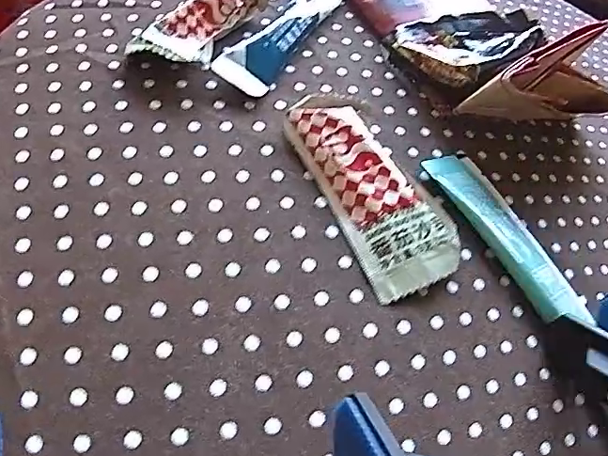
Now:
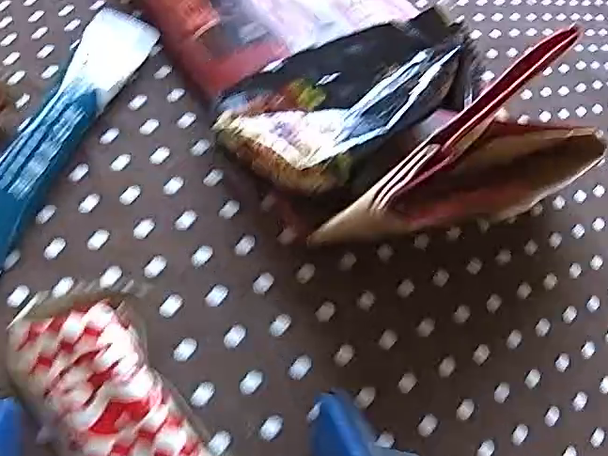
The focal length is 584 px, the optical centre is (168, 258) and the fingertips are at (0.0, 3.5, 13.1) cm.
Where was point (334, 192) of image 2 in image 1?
[469, 84]
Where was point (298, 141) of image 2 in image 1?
[448, 57]
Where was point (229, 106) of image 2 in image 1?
[401, 36]
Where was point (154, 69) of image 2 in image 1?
[344, 12]
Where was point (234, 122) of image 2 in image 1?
[406, 44]
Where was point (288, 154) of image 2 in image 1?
[444, 60]
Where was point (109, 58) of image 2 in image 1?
out of view
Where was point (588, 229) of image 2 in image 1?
[607, 163]
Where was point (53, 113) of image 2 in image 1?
[295, 14]
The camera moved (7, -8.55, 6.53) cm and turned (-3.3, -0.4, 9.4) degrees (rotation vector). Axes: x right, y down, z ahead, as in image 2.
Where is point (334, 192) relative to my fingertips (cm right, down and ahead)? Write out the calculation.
Same point in image 1: (469, 84)
Lens distortion: too large to triangulate
Estimated depth ≈ 13.7 cm
Right of the camera = (x − centre x) × depth / focal length = (334 − 168) × 13.7 / 584 = 3.9 cm
Down from the camera = (y − centre y) × depth / focal length = (192 − 258) × 13.7 / 584 = -1.5 cm
From the fingertips = (right, down, depth) − fingertips = (3.9, -1.5, 13.7) − (0.0, 3.5, 13.1) = (3.9, -5.0, 0.6) cm
Would closing now pinch that exact spot? no
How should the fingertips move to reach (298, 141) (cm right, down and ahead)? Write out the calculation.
Same point in image 1: (448, 57)
Lens distortion: too large to triangulate
Estimated depth ≈ 14.1 cm
Right of the camera = (x − centre x) × depth / focal length = (298 − 168) × 14.1 / 584 = 3.1 cm
Down from the camera = (y − centre y) × depth / focal length = (141 − 258) × 14.1 / 584 = -2.8 cm
From the fingertips = (right, down, depth) − fingertips = (3.1, -2.8, 14.1) − (0.0, 3.5, 13.1) = (3.1, -6.3, 1.0) cm
Would closing now pinch that exact spot? no
